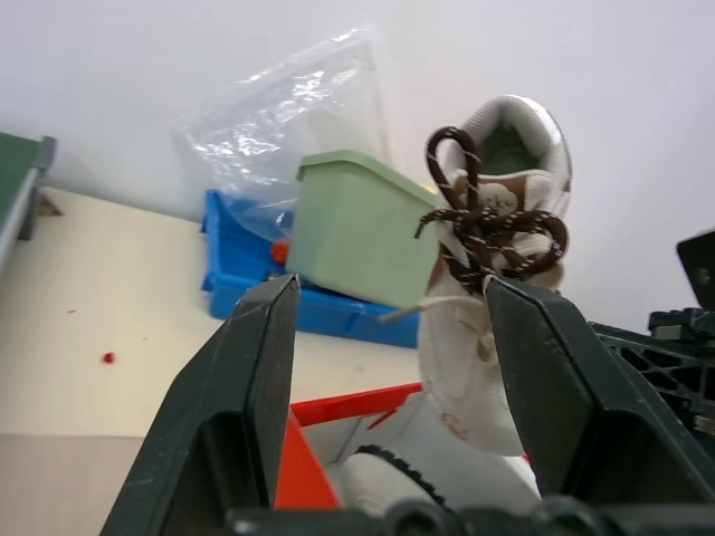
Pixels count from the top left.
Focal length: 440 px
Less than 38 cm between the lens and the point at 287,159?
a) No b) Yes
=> a
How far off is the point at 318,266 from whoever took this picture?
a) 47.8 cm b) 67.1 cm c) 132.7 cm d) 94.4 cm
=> a
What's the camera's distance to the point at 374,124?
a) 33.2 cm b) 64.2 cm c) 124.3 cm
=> b
